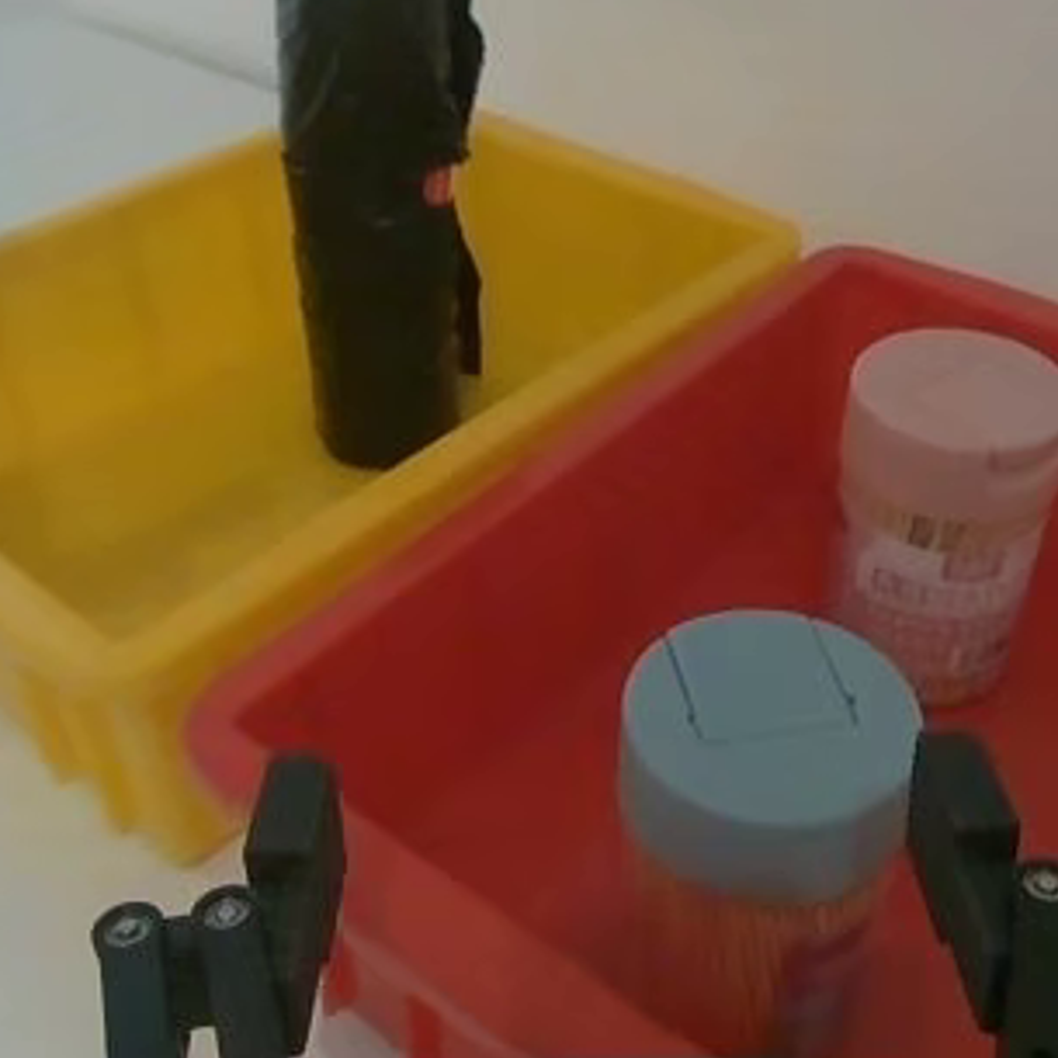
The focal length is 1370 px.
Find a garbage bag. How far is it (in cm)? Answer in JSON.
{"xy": [383, 43], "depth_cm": 33.1}
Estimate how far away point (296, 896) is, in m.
0.155
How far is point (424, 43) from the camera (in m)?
0.335
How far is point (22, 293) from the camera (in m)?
0.393
